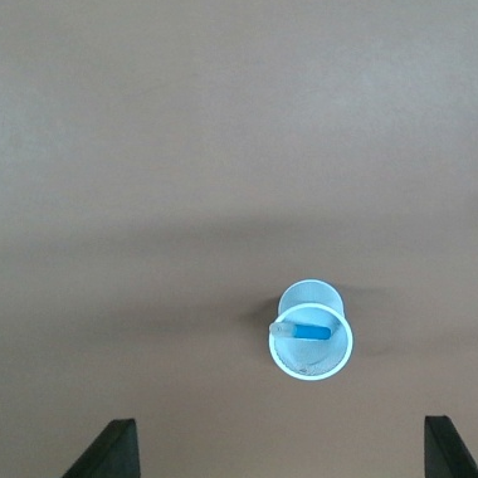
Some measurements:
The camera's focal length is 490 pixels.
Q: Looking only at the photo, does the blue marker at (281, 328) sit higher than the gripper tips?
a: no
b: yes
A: b
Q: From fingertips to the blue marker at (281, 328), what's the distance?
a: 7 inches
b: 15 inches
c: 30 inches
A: b
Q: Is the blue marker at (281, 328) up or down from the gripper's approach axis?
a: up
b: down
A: b
